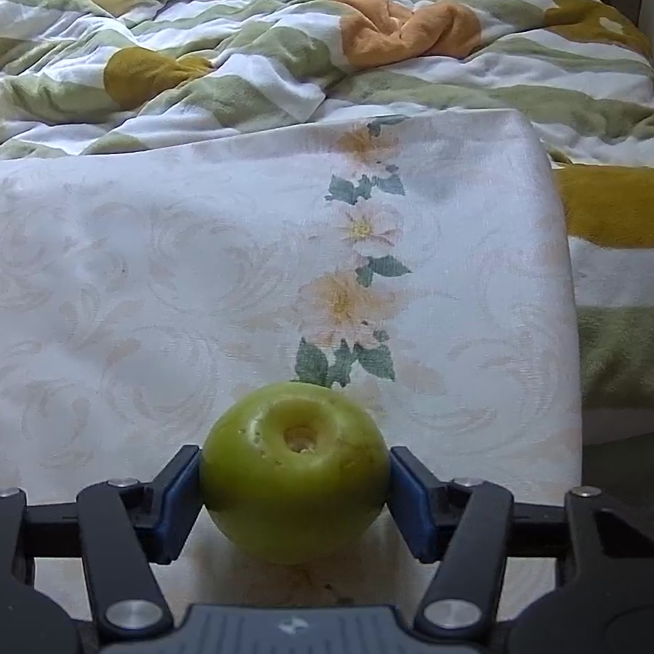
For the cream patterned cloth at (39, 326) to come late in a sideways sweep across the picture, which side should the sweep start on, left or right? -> Right.
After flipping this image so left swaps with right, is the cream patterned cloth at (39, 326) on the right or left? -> Right.
